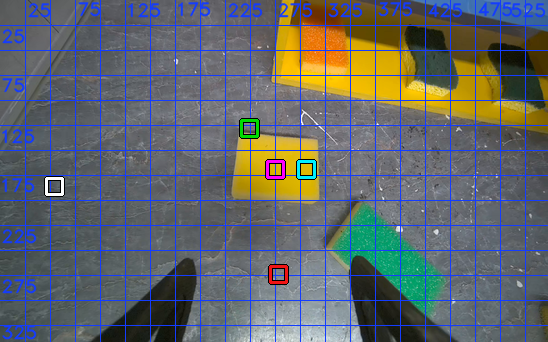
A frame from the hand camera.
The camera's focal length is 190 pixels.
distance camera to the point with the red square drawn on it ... 213 millimetres
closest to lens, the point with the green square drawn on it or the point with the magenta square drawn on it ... the point with the magenta square drawn on it
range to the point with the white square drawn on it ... 216 millimetres
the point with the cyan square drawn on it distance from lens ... 225 millimetres
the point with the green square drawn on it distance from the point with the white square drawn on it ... 230 millimetres
